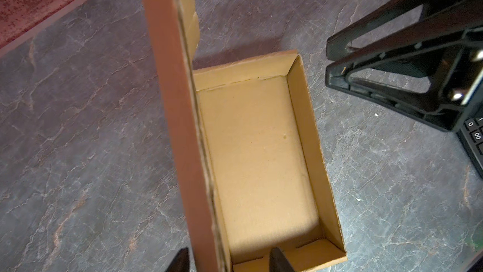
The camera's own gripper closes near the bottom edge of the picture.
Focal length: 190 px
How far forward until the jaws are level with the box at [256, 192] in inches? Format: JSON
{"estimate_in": 7.2}
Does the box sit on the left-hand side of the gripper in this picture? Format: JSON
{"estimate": false}
